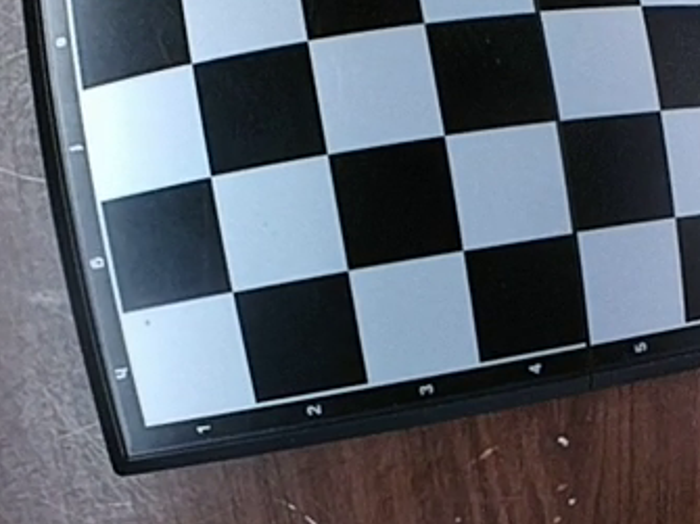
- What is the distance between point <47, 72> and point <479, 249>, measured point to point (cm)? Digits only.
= 13.0
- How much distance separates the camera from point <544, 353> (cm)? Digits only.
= 19.3
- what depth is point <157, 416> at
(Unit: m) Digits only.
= 0.191
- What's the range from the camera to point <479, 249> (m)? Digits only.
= 0.190
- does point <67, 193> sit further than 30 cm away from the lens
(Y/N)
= N
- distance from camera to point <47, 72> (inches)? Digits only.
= 7.2
